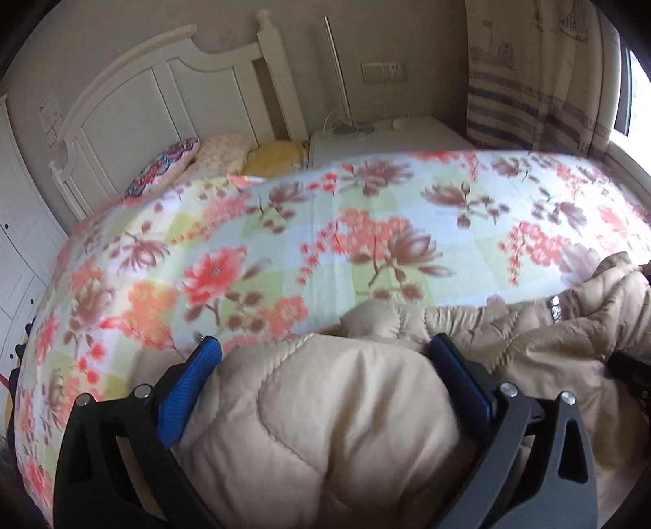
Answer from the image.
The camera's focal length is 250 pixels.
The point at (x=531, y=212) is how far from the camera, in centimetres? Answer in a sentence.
The depth is 20.4 cm.

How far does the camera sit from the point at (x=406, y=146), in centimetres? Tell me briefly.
Depth: 66.8 cm.

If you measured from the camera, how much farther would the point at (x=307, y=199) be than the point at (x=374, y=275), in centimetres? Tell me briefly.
Looks like 8.9 cm.

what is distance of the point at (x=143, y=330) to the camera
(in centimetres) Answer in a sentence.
It's about 19.3 cm away.

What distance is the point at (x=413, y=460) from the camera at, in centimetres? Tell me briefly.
Roughly 6.2 cm from the viewpoint.

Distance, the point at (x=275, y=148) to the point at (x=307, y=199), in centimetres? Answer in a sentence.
The distance is about 67.8 cm.

